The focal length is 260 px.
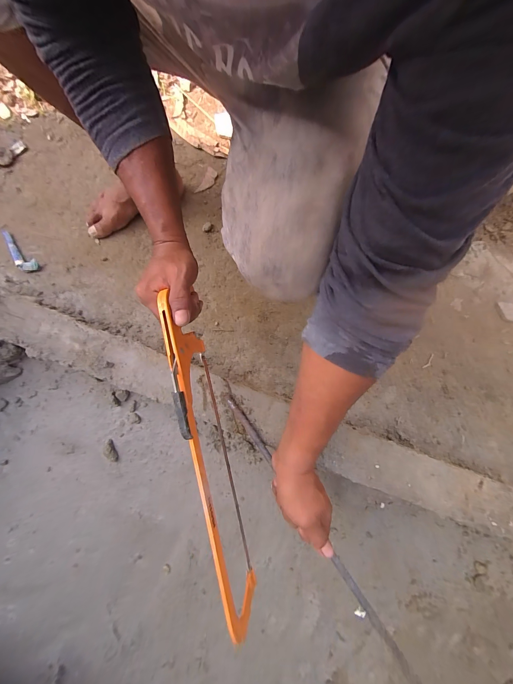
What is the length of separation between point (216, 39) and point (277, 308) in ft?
1.325

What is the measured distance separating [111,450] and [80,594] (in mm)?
257

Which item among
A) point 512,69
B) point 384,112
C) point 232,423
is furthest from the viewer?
point 232,423

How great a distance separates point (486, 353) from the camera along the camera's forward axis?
0.553 m

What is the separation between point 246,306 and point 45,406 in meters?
0.470

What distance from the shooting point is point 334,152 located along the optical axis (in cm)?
24.9

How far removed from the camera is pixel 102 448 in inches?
20.56

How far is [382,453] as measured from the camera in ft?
1.329

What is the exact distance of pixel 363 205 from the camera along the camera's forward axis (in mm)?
199

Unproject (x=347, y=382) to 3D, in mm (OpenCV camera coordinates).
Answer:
(99, 44, 285)

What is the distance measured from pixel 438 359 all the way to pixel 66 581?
33.09 inches

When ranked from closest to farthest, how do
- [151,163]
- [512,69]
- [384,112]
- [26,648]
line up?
[512,69]
[384,112]
[151,163]
[26,648]

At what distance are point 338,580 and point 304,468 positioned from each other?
1.058 feet

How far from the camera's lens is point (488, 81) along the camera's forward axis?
0.421ft

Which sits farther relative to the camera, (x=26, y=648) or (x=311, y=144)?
(x=26, y=648)

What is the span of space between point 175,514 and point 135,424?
19.2 centimetres

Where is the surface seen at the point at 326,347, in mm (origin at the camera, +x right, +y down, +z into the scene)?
(75, 6, 282)

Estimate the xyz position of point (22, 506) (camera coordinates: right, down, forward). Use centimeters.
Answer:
(-45.9, 32.3, 51.4)

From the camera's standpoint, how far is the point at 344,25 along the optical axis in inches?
5.93

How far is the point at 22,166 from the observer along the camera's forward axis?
665mm

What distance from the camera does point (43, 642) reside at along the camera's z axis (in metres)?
0.471

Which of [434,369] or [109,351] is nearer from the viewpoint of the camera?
[109,351]
